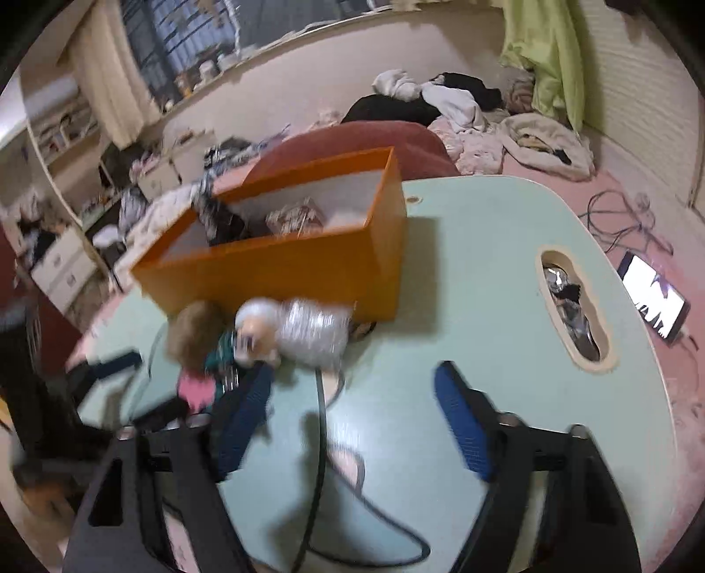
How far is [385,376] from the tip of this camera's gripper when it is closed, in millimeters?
20

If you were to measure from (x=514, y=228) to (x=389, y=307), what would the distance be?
0.442 feet

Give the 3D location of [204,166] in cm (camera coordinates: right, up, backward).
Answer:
(-88.3, 78.0, -132.8)

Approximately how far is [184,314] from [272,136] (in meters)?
1.47

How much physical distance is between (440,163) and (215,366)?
33.2 centimetres

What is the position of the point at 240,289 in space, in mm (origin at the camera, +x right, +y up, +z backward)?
(-71, 4, -164)

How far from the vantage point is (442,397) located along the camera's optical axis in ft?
0.32

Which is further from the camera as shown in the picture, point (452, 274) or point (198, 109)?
point (198, 109)

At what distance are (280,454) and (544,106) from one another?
1.08 meters

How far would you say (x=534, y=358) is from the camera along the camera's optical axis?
4.57 inches

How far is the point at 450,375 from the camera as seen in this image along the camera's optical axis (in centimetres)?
9.4

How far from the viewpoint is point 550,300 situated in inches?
5.29

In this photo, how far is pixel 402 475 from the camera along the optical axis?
98 mm

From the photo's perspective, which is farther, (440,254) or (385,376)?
(440,254)

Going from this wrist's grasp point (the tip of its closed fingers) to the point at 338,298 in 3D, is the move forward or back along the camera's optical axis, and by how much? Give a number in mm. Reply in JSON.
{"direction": "forward", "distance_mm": 22}

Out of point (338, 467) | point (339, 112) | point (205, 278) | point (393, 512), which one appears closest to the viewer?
point (393, 512)

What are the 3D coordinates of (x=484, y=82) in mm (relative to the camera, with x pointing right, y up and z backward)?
(599, 958, -824)

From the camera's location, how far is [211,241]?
0.23 m

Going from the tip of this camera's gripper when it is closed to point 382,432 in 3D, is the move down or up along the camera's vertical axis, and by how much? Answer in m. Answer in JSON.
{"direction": "down", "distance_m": 0.028}

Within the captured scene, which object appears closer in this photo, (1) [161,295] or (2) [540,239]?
(2) [540,239]

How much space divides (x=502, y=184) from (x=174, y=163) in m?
1.56

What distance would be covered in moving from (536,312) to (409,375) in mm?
86

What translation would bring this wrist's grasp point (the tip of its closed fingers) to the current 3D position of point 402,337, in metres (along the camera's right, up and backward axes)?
(0.029, 0.013, -0.022)

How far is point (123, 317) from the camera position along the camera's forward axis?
28.1cm

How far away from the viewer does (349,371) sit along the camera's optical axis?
0.15 metres

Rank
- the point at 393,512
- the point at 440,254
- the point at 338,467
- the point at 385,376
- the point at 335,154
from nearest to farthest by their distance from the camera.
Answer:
1. the point at 393,512
2. the point at 338,467
3. the point at 385,376
4. the point at 440,254
5. the point at 335,154

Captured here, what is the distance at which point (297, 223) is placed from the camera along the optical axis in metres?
0.20
